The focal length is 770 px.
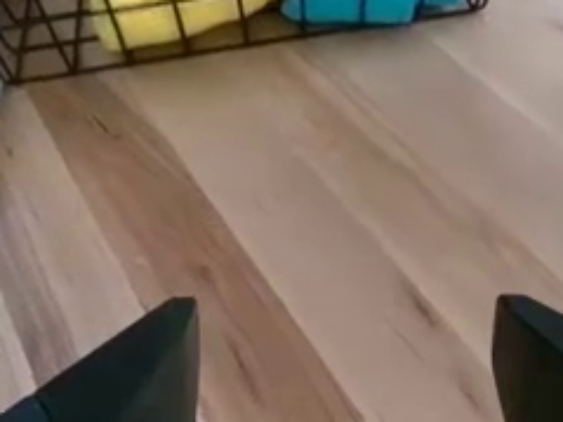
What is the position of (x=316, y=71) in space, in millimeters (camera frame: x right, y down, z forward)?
(17, -65, 358)

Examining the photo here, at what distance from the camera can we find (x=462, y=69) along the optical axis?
13.82 inches

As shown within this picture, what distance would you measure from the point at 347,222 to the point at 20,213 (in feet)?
0.441

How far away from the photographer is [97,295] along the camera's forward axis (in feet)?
0.937

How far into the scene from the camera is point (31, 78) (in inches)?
14.52

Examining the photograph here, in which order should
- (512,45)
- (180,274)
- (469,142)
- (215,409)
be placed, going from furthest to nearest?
(512,45)
(469,142)
(180,274)
(215,409)

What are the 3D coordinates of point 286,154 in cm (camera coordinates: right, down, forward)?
(0.2, -2.4, 32.5)

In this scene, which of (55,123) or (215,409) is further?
(55,123)

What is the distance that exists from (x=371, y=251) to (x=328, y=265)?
0.67 inches

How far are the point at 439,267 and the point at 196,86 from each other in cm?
14.7

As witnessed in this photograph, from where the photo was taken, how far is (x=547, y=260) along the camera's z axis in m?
0.279

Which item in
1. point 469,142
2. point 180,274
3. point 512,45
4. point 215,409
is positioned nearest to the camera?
point 215,409

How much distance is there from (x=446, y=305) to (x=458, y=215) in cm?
4.2

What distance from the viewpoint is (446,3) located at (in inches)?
14.87

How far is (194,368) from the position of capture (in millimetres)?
101

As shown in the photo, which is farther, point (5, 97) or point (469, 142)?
point (5, 97)

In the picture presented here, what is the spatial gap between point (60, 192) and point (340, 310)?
0.131 m

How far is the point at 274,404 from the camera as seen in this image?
0.252m

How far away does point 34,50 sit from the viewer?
385 mm

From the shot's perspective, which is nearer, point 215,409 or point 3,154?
point 215,409

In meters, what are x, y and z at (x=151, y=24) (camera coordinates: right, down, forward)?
(-0.061, -0.088, 0.359)

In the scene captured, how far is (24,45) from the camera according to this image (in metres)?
0.388

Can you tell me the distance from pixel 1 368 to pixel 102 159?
0.336 feet
